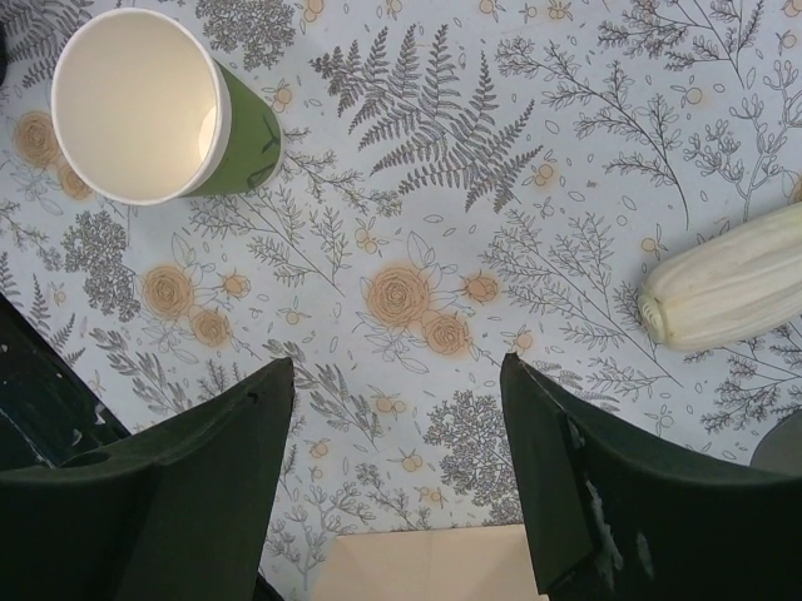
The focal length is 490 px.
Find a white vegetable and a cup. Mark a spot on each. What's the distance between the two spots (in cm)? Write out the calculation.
White vegetable: at (727, 294), depth ≈ 26.3 cm
Cup: at (238, 138), depth ≈ 25.1 cm
Offset in the image plane ≈ 27.1 cm
Depth offset = 26.3 − 25.1 = 1.2 cm
Distance = √(offset in the image plane² + depth offset²) = √(27.1² + 1.2²) = 27.1 cm
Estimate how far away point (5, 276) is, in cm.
38.2
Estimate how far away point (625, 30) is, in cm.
28.9
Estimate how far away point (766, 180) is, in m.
0.29
